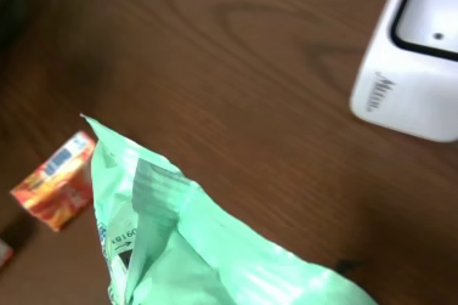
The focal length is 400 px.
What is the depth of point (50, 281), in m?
0.325
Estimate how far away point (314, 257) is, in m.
0.296
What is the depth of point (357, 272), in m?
0.286
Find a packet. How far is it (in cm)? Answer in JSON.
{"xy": [54, 193], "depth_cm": 30.4}
